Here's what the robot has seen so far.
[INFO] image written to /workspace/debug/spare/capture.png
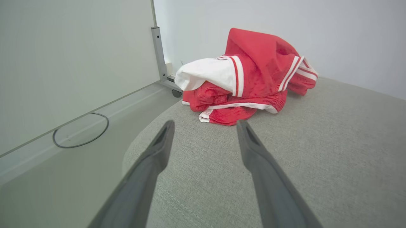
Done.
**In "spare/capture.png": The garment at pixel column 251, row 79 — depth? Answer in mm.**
239 mm.

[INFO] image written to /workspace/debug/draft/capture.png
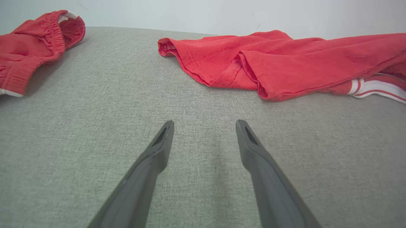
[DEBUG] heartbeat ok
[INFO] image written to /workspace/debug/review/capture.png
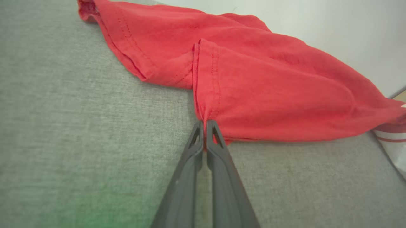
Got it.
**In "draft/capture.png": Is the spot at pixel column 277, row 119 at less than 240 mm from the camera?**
Yes.

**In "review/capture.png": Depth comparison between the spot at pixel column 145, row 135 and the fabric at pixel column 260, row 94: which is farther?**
The fabric at pixel column 260, row 94.

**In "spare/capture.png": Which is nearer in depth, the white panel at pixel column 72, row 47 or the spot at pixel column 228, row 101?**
The spot at pixel column 228, row 101.

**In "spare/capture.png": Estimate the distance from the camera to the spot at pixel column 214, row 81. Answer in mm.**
237 mm.

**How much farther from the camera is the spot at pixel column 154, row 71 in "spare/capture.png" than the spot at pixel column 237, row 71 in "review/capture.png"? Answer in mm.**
762 mm.

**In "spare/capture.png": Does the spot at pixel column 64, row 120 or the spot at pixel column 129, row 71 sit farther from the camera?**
The spot at pixel column 129, row 71.

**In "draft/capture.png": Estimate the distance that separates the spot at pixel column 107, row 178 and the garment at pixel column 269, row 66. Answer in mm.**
235 mm.

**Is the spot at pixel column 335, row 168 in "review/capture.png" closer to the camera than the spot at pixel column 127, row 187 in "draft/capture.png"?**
No.

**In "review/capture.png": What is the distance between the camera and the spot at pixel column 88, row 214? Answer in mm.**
72 mm.

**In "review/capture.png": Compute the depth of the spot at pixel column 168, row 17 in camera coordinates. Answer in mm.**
170 mm.

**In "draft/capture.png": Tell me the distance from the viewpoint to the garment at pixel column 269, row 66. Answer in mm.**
217 mm.

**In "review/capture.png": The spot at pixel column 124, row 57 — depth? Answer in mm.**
131 mm.

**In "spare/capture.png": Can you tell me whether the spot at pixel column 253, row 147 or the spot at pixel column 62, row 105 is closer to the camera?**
The spot at pixel column 253, row 147.

